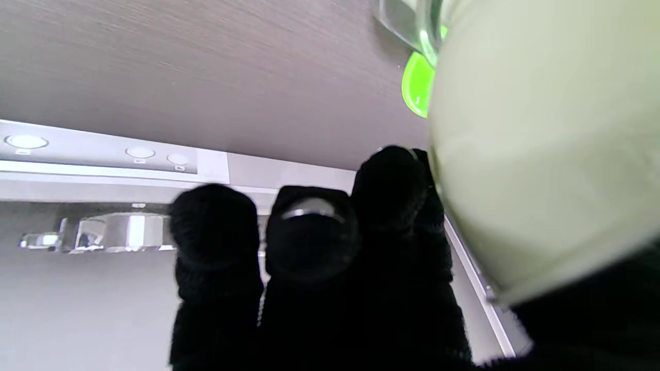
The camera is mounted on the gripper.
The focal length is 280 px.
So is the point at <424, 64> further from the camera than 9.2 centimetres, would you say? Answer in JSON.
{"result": true}

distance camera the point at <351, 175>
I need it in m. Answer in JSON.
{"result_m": 0.559}

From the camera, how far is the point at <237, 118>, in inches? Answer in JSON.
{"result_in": 13.8}

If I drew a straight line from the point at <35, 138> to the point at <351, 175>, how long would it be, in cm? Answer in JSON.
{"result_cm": 44.2}

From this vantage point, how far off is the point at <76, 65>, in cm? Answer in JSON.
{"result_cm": 24.4}

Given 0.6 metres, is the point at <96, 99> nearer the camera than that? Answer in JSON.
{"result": true}

